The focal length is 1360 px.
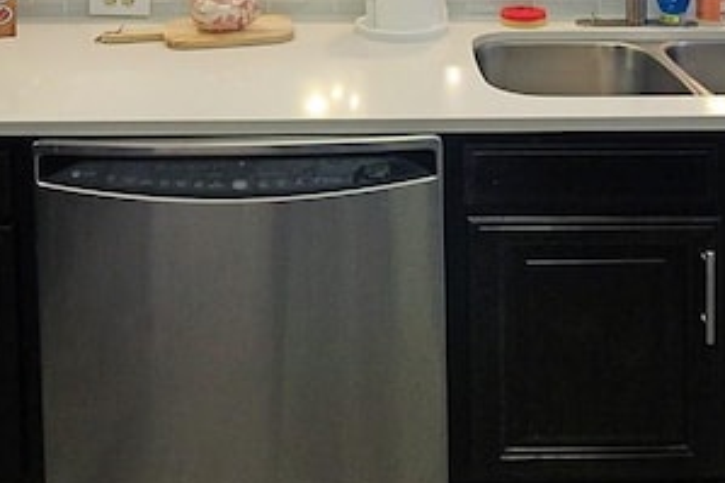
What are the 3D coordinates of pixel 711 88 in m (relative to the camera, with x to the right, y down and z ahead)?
(0.79, -0.35, 3.03)

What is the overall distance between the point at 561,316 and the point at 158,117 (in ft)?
2.54

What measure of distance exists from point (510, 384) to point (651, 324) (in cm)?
27

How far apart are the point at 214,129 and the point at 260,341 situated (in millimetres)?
360

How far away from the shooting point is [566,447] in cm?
244

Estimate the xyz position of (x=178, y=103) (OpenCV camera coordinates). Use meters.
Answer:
(-0.32, -0.24, 2.40)

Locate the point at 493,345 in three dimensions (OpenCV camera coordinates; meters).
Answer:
(0.23, 0.18, 2.40)

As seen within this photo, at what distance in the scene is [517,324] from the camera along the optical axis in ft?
7.85

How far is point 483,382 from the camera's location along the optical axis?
7.93 feet

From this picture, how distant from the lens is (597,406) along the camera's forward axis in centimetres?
242

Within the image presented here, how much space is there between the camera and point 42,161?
7.61 feet

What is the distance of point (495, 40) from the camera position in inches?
119

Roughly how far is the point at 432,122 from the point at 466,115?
0.06 m

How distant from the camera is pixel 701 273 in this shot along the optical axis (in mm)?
2350

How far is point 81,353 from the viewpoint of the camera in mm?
2343

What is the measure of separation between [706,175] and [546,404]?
0.49 m

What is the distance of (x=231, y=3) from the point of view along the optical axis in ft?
9.82

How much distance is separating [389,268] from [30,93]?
75 cm
